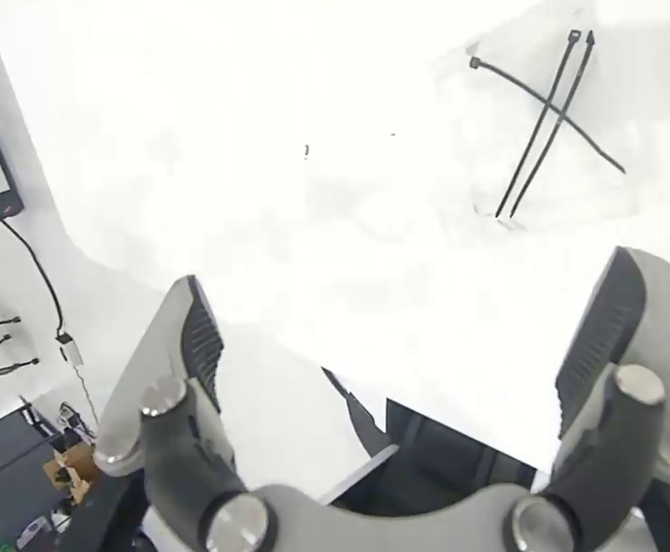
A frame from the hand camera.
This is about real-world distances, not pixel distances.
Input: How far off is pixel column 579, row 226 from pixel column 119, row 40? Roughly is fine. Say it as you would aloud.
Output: four hundred thirteen millimetres
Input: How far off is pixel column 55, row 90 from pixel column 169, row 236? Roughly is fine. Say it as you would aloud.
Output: two hundred fourteen millimetres
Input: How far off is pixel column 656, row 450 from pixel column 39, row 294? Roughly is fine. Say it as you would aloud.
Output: three thousand eight hundred thirty-six millimetres
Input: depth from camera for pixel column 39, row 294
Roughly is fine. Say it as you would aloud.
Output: three thousand two hundred sixty-three millimetres
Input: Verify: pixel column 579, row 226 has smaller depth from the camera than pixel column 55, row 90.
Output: yes
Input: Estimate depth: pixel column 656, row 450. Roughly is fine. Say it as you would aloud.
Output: sixty millimetres
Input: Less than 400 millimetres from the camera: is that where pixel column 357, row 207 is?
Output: yes
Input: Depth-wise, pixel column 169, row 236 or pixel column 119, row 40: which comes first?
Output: pixel column 119, row 40
